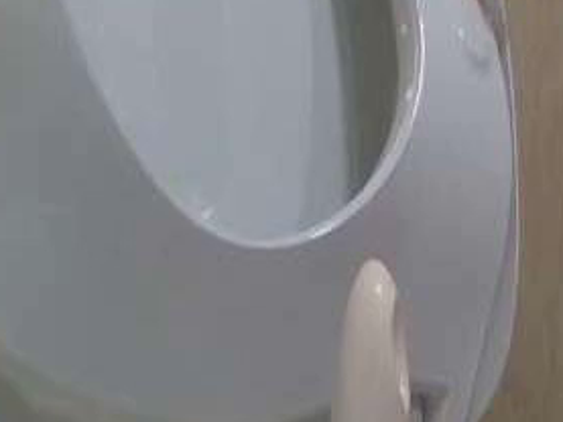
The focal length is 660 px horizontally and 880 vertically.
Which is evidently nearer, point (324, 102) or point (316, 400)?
point (316, 400)

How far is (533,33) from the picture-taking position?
29.78 inches

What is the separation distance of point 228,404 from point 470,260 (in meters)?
0.149

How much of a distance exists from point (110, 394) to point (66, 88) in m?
0.086

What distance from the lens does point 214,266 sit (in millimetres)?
268

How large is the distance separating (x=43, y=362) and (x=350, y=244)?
138mm

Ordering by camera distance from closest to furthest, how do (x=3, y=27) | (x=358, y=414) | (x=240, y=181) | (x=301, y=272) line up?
1. (x=358, y=414)
2. (x=3, y=27)
3. (x=301, y=272)
4. (x=240, y=181)

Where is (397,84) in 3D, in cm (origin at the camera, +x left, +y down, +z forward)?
(-6.3, -5.1, 36.6)

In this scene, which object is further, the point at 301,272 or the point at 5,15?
the point at 301,272

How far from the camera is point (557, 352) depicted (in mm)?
638

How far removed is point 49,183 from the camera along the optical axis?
231 mm

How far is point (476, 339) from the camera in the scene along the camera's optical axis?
36.6 centimetres

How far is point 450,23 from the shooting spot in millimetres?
369

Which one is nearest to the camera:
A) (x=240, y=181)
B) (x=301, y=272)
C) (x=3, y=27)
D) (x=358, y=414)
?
(x=358, y=414)

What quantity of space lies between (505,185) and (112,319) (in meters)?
0.231

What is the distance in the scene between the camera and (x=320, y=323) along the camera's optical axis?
1.004 feet

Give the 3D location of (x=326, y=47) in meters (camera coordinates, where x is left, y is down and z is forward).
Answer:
(-0.026, -0.069, 0.391)

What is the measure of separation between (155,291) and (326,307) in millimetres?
86

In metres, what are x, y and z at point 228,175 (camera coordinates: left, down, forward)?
(0.027, -0.012, 0.342)

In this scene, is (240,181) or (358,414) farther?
(240,181)

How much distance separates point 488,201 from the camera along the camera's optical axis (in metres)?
0.362

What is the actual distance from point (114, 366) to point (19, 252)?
0.048 metres

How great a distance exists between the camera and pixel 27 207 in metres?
0.228
